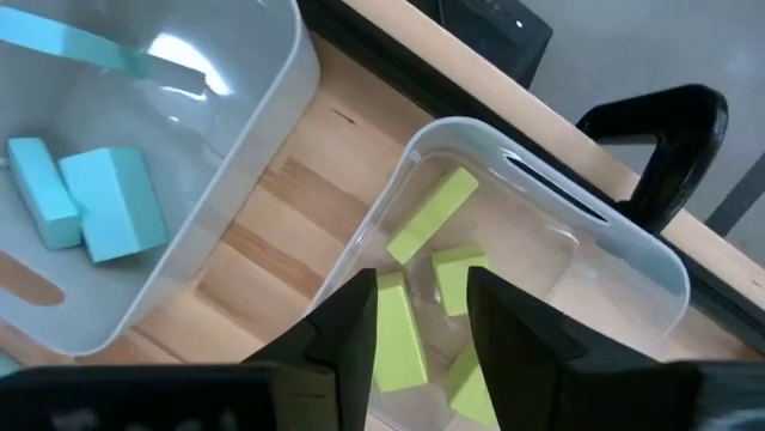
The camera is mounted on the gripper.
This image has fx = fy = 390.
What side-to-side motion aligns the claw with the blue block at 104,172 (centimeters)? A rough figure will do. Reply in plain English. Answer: Lining my fingers up with the blue block at 104,172 takes a sideways move of 17 centimeters left.
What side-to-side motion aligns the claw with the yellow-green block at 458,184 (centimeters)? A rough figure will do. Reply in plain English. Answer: Lining my fingers up with the yellow-green block at 458,184 takes a sideways move of 3 centimeters right.
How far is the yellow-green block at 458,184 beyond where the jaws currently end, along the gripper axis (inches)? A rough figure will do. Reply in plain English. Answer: In the gripper's forward direction, the gap from the tips to the yellow-green block at 458,184 measures 4 inches.
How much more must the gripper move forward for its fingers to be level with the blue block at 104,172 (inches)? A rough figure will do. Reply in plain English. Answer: The remaining forward travel before the fingers are even with the blue block at 104,172 is 4 inches.
